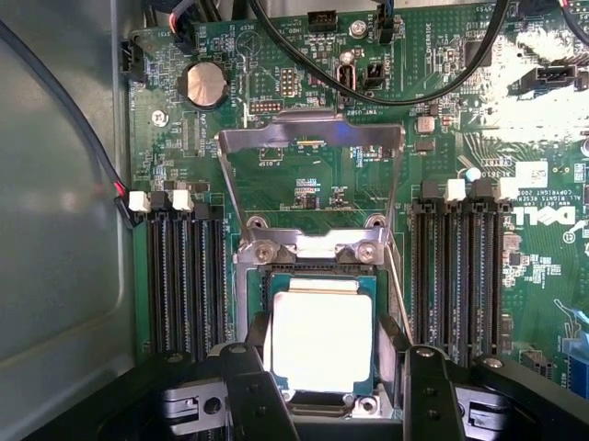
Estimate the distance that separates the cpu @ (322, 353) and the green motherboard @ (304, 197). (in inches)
approx 2.7 in
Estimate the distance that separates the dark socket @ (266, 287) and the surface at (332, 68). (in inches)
approx 4.2 in
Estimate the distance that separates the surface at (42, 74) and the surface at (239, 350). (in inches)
approx 4.6 in
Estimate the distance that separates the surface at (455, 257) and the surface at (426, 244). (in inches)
approx 0.5 in
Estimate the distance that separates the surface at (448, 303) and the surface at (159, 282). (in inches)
approx 5.3 in
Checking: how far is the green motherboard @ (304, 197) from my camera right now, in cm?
16.9 cm or so.
